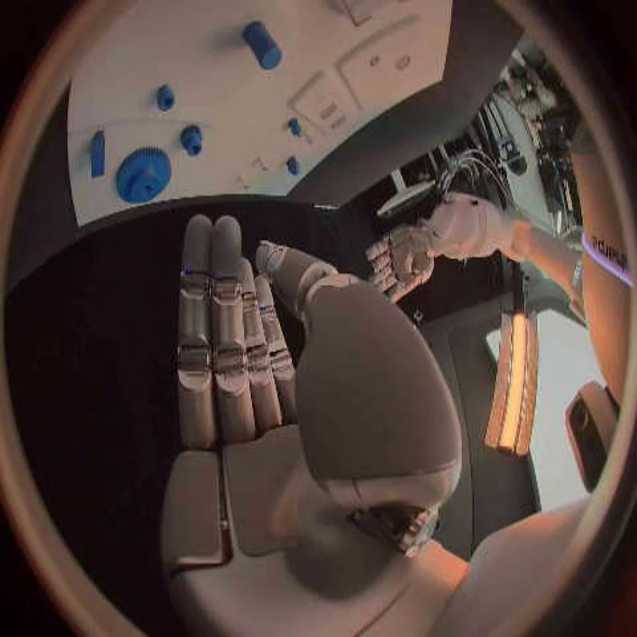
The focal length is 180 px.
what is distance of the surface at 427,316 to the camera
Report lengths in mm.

2459

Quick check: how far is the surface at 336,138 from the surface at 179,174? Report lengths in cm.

26

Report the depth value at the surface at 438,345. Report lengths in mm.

2049

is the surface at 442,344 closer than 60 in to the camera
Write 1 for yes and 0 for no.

0

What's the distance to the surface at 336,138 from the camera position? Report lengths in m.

0.26

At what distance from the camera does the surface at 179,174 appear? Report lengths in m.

0.15

